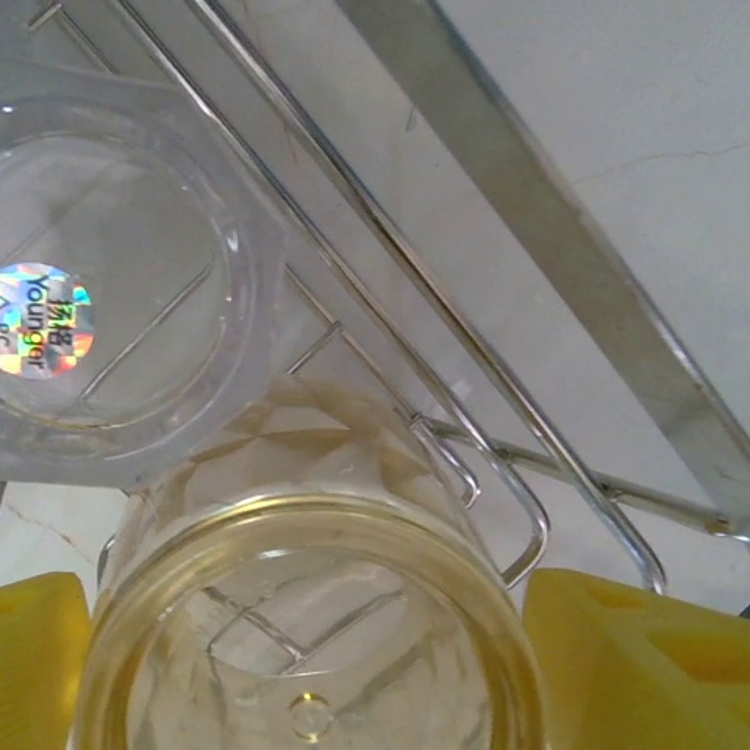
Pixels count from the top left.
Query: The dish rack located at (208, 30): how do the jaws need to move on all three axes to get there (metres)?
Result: left 0.022, up 0.083 and forward 0.100
